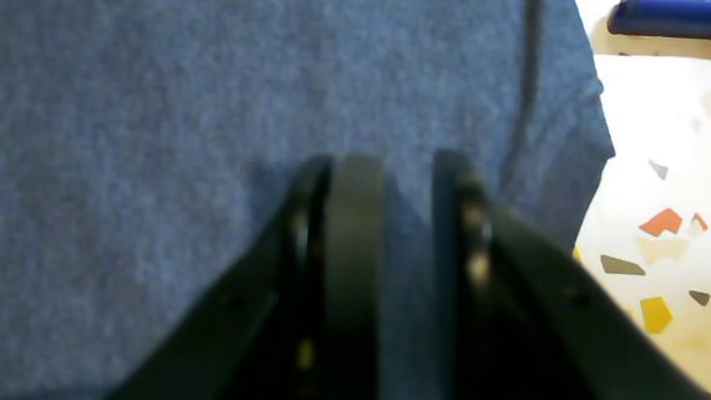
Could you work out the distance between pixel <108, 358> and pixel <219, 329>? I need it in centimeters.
13.4 centimeters
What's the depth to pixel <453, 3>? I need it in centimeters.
24.8 centimeters
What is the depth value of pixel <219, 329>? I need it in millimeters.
77 millimeters
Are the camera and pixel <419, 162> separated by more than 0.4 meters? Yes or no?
no
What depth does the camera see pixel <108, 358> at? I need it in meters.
0.196 meters
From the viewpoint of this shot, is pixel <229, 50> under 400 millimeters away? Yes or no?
yes
